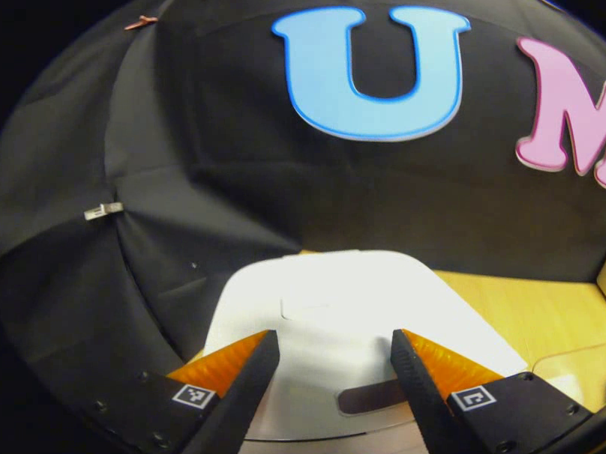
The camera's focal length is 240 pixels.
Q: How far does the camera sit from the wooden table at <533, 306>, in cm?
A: Estimated at 33 centimeters.
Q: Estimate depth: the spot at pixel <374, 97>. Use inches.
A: 12 inches, roughly.
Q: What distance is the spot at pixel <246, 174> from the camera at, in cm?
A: Somewhere near 50 centimeters.
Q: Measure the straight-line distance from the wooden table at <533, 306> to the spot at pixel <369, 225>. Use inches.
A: About 18 inches apart.
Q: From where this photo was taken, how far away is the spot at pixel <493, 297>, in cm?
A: I'd say 39 centimeters.
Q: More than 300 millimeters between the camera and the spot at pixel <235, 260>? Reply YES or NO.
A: YES.
